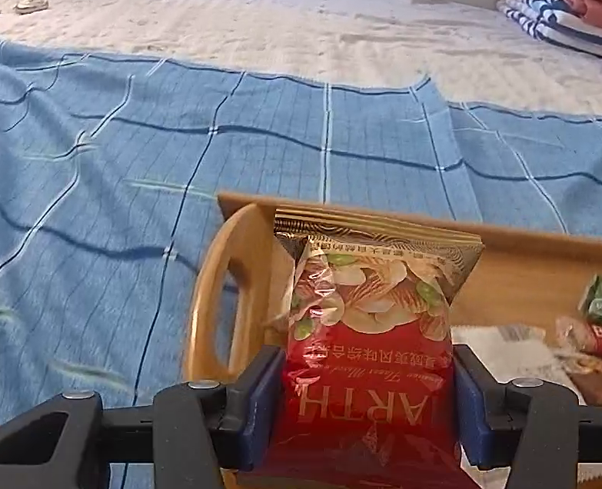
Comparing the spot at x=204, y=0 and the tray located at x=219, y=289, the more distant object is the spot at x=204, y=0.
From the tray located at x=219, y=289 to the spot at x=242, y=51 it is 58.1 cm.
The range from the camera to the spot at x=242, y=51 is 79.1 cm.
Looking through the camera, the spot at x=71, y=425 is about 8.6 cm away.
Weighing the spot at x=51, y=68 against the spot at x=78, y=29 for camera distance, the nearer is the spot at x=51, y=68.
Relative to the camera, the spot at x=295, y=15 sits at a depth of 102.3 cm.
The Euclidean distance from the spot at x=78, y=29 to the spot at x=204, y=0 measures 32.9 cm.
